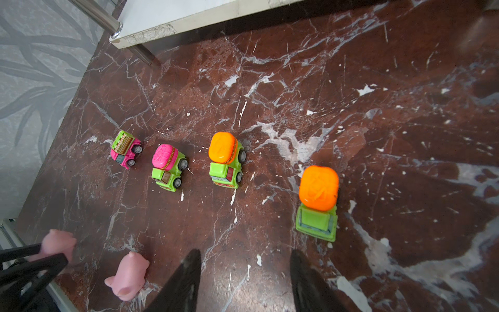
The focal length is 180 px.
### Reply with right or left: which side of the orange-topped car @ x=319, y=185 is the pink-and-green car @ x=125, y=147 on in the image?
left

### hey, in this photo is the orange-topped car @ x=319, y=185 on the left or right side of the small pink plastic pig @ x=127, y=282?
right

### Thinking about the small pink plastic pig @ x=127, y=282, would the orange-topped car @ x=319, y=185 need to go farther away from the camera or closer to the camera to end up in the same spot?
farther

